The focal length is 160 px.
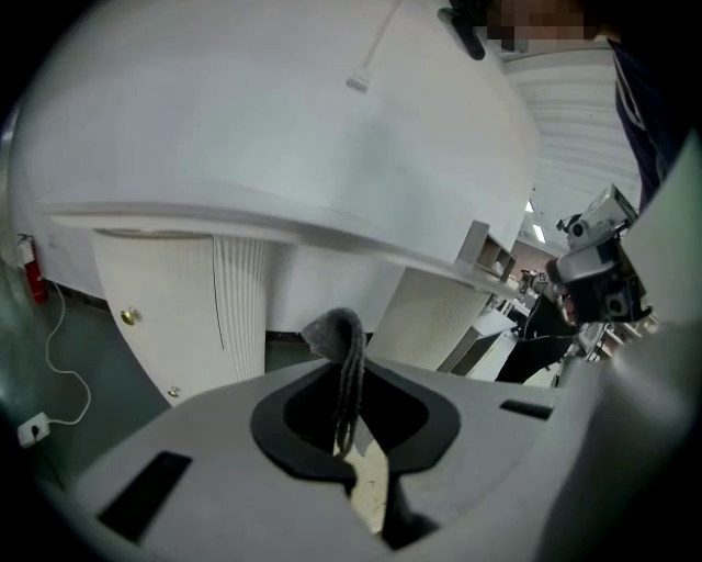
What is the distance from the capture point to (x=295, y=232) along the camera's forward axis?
145 mm

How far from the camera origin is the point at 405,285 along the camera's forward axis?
1.639 feet

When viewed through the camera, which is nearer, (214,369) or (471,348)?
(214,369)

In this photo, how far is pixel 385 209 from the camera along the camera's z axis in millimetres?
712

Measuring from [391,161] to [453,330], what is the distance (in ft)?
2.28

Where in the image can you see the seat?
(371, 489)

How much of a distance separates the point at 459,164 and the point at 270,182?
37.45 inches

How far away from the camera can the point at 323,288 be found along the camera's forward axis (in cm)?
79.0

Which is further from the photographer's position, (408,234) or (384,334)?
(408,234)

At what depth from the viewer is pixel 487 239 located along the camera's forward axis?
1003 mm

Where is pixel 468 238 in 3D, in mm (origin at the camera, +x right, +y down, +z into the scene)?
(780, -268, 940)

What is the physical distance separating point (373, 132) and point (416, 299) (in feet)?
2.17

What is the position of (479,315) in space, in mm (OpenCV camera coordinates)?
(983, 275, 1056)

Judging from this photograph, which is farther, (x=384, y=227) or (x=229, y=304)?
(x=384, y=227)

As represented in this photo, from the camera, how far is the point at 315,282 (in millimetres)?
762

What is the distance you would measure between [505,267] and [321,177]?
62.38 inches

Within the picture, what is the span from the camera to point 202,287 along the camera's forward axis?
187 millimetres

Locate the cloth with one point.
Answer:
(335, 332)

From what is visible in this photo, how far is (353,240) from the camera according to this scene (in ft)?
0.57
